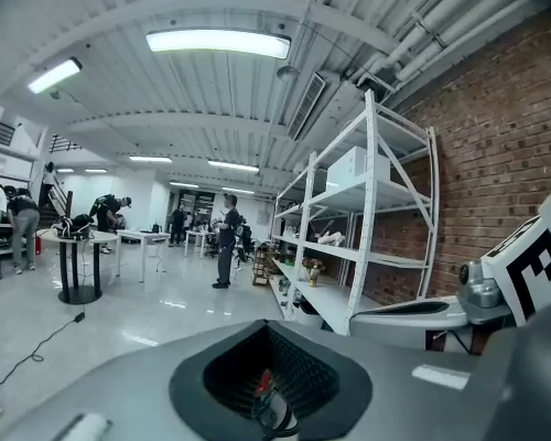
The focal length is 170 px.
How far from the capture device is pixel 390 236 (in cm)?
132.9

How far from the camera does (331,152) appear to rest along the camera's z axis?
1439 mm

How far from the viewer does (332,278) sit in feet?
6.422

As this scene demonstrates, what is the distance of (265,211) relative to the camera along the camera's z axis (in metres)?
5.691

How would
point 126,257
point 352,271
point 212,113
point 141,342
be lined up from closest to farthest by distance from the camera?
1. point 141,342
2. point 352,271
3. point 212,113
4. point 126,257

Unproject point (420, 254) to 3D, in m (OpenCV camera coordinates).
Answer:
(1.080, 0.218, 1.011)

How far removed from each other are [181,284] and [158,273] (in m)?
0.672

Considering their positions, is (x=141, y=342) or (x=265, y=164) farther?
(x=265, y=164)

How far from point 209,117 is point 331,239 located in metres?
2.748

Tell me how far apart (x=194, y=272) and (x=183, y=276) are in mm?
318

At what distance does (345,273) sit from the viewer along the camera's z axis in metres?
1.733

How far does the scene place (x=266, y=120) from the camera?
2.684 m

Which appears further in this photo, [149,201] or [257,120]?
[149,201]

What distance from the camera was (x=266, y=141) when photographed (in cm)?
312.6

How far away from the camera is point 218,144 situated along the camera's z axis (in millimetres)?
3672

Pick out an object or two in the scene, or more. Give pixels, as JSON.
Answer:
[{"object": "vacuum", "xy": [262, 380]}]

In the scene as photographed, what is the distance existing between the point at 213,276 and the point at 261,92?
328.2cm

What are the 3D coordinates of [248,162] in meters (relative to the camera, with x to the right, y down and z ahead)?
(-0.739, -1.629, 4.557)
